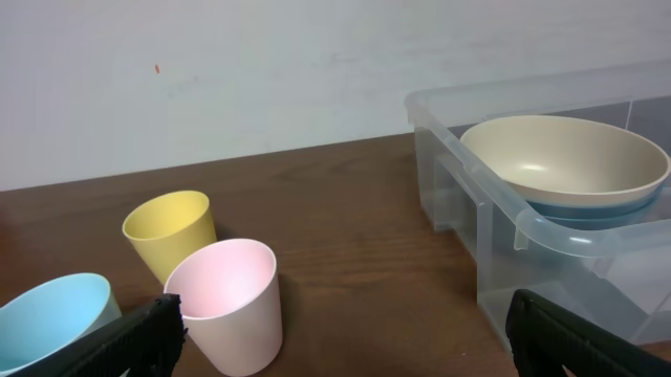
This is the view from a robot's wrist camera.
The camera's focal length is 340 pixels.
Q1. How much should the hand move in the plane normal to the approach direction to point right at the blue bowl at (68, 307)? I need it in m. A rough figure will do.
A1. 0.20 m left and 0.12 m down

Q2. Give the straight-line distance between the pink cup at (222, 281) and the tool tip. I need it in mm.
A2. 207 mm

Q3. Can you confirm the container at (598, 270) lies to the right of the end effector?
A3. yep

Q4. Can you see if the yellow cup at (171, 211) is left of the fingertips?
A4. yep

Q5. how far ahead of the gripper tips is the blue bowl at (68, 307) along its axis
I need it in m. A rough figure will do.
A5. 0.12 m

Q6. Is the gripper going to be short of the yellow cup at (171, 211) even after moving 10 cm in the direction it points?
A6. yep

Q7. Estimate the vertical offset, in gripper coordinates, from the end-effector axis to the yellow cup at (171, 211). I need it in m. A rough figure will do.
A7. 0.10 m down

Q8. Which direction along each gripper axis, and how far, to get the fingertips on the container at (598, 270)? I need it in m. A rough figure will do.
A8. 0.14 m right, 0.05 m down and 0.08 m forward

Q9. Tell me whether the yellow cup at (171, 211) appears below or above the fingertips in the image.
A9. above

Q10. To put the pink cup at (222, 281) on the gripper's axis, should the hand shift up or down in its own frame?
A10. down

